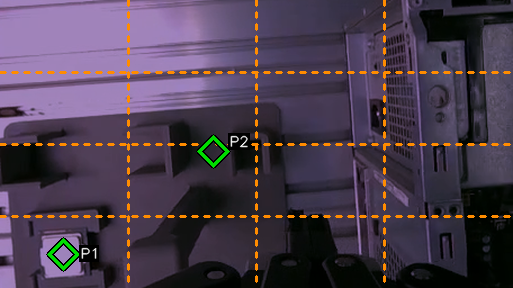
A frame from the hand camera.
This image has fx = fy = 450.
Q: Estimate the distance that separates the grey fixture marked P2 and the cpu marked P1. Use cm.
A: 13.8 centimeters
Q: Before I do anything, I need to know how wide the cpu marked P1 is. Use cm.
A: 3.5 centimeters
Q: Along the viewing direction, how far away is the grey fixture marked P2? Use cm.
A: 35.6 centimeters
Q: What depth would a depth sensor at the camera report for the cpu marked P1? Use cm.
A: 33.9 centimeters
